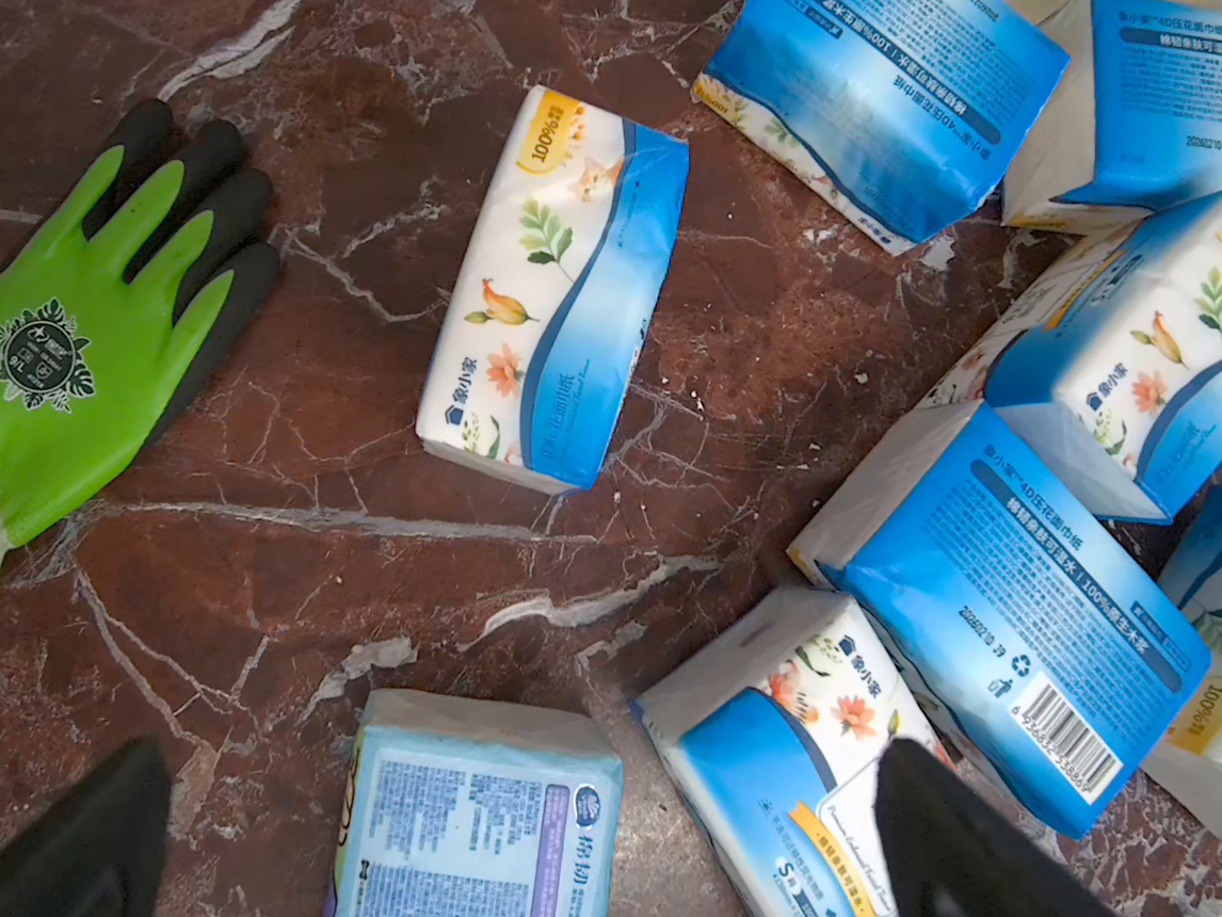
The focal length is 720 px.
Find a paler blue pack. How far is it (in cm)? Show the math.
Position in the image: (1206, 99)
Edges: (1186, 199), (1188, 6)
Size in pixels = sqrt((1188 - 1186)^2 + (199 - 6)^2) = 193 px
Actual size: about 8.4 cm
Distance from the camera = focal length * actual size / size in pixels = 720 * 8.4 / 193 = 31.3 cm
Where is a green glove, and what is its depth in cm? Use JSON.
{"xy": [12, 415], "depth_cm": 30.1}
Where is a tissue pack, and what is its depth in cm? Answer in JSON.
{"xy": [879, 73], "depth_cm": 30.6}
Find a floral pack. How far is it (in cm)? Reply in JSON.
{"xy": [1142, 353], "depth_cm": 28.0}
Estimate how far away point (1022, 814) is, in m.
0.34
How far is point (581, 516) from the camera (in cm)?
33.7
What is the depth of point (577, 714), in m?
0.32
